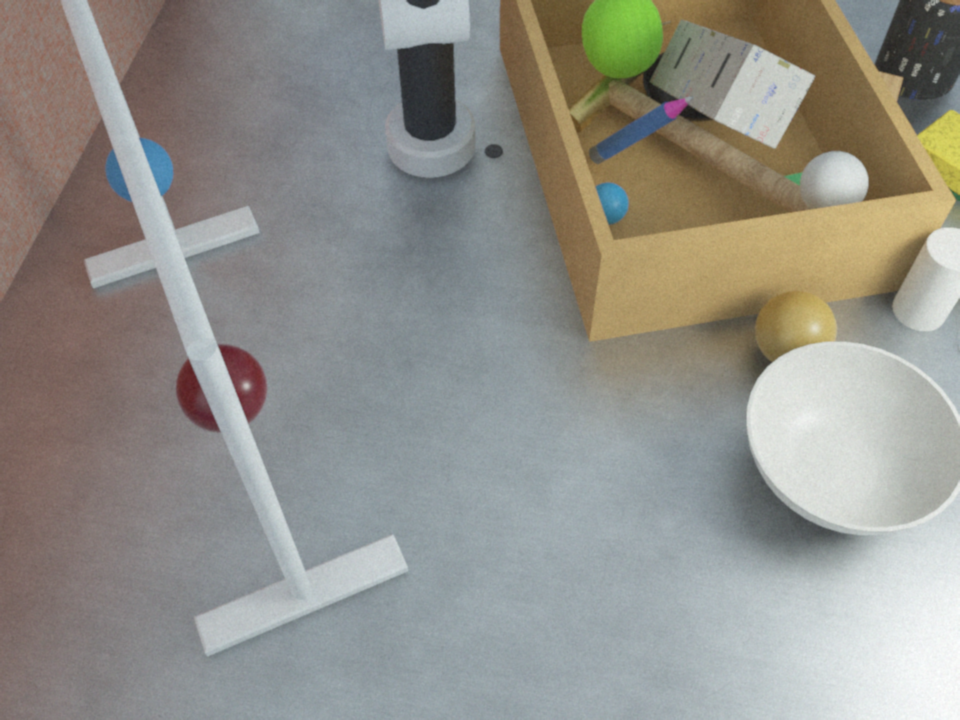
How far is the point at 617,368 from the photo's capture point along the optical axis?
0.90 metres

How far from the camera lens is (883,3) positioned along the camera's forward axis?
3.842 feet

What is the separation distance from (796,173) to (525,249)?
287 millimetres

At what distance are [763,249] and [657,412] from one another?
161 mm

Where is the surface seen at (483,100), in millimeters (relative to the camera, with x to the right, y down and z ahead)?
(4, -274, 1087)

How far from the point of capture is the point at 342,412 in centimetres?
87.6

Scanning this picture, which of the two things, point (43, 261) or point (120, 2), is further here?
point (120, 2)

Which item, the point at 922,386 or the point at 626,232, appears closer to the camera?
the point at 922,386

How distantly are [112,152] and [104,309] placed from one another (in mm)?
348

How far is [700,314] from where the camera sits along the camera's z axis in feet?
3.00

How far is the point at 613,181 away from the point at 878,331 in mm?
288

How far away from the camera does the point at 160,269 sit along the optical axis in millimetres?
527

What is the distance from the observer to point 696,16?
1.13 metres

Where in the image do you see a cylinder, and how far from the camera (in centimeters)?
[931,283], 87.0 centimeters

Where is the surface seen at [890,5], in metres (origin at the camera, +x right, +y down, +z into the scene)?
(0.467, -0.403, 1.169)

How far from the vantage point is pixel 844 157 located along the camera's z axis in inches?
34.78

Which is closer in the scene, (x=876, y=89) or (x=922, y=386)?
(x=922, y=386)

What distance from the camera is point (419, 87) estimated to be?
3.117 feet

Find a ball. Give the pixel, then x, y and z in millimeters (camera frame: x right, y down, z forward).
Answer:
(612, 201), at (123, -147, 955)
